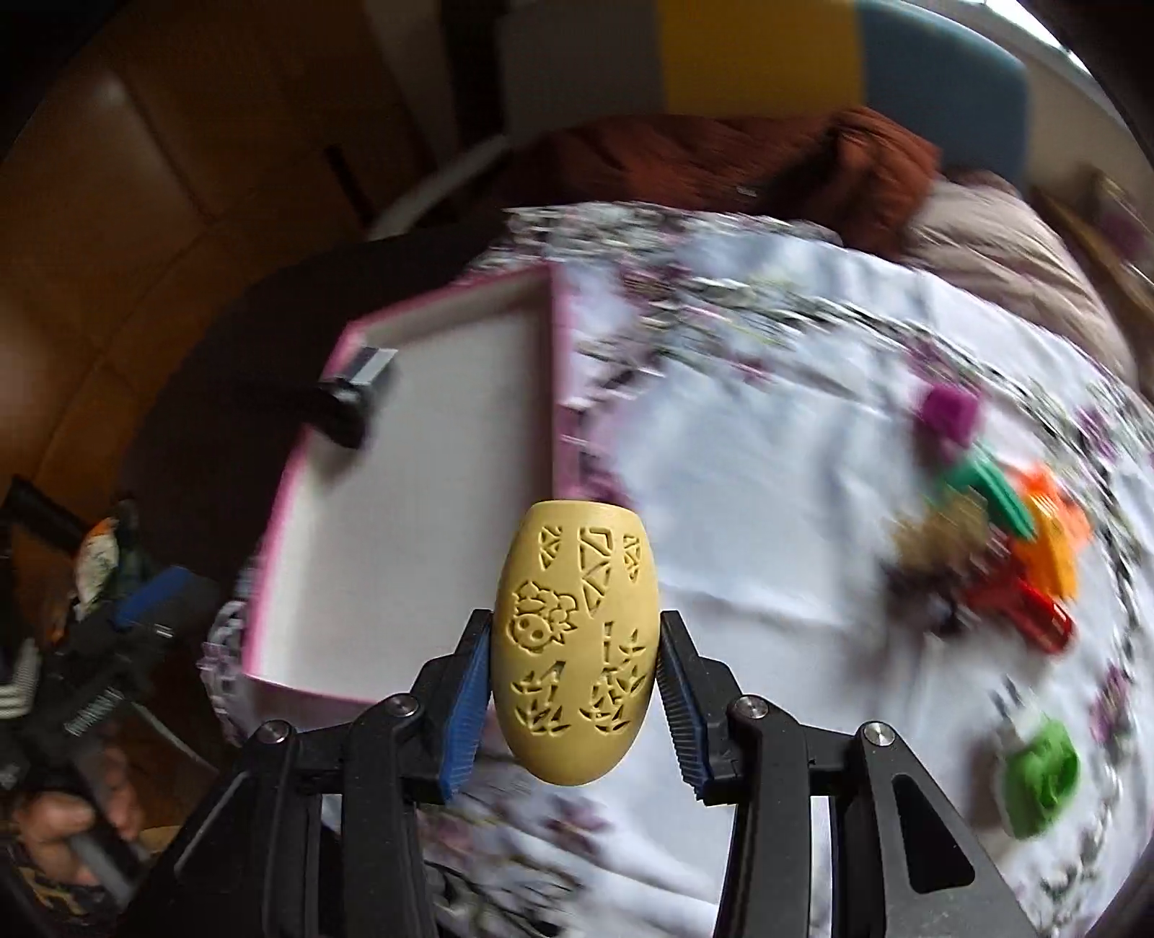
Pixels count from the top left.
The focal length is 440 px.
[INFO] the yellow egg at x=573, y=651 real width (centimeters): 4.0
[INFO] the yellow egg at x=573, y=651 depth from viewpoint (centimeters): 9.7
